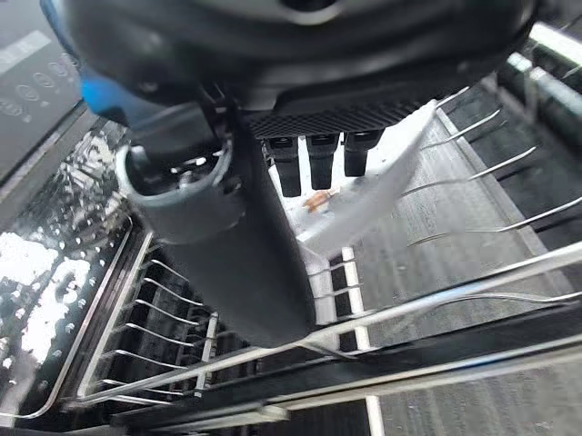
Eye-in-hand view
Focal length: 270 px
the spot at (296, 269) vs the spot at (469, 24) closest: The spot at (469, 24)
depth at the spot at (228, 54): 4.1 cm
estimated 3D distance, the spot at (462, 288) to the spot at (228, 54): 10.4 cm
distance from camera to the spot at (79, 103): 24.3 cm
distance camera to the spot at (30, 55): 21.5 cm
